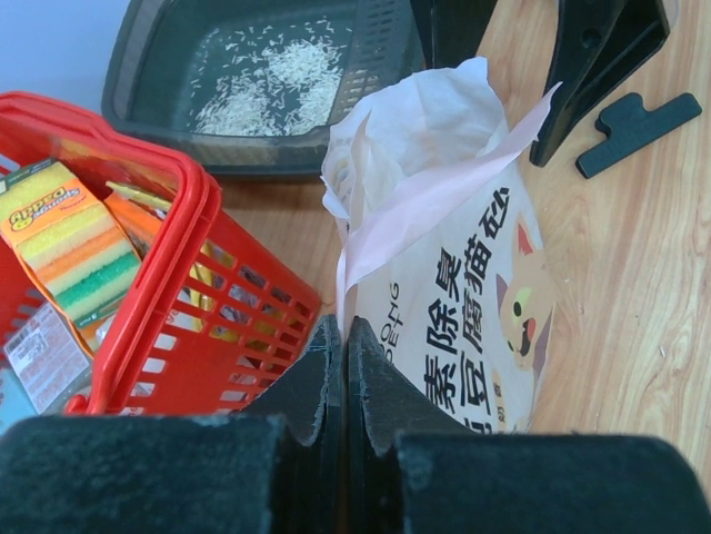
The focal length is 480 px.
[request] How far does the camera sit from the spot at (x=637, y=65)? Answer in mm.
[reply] 230mm
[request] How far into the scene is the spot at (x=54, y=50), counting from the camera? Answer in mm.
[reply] 535mm
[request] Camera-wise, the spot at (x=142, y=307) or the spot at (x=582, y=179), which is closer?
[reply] the spot at (x=142, y=307)
